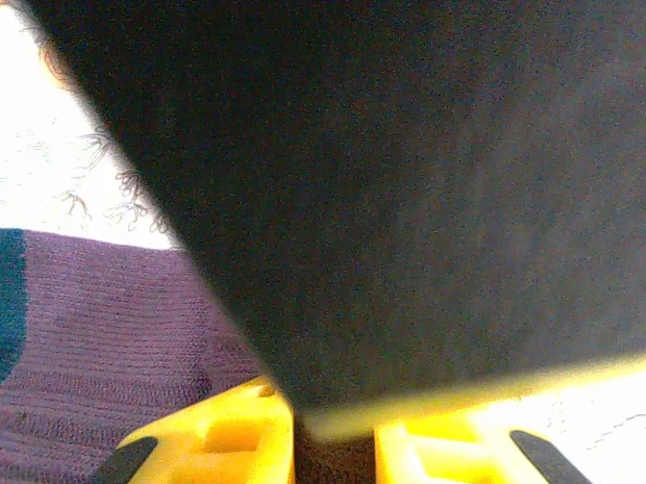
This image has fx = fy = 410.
Weighing the spot at pixel (416,429) against the spot at pixel (31,289) for camera distance, the nearer is the spot at pixel (416,429).
Weighing the spot at pixel (103,245) against the spot at pixel (438,427) for camera distance, the nearer is the spot at pixel (438,427).
Weighing the spot at pixel (162,321) against the spot at pixel (14,79) for camera distance, the nearer is the spot at pixel (162,321).
From the lens, the spot at pixel (109,357) is about 0.115 meters away.
The real-world distance between the spot at pixel (31,289) and the spot at pixel (162,321) is approximately 0.044 meters.
As the crow flies, the spot at pixel (14,79) to the spot at pixel (103,245) is 0.082 meters.
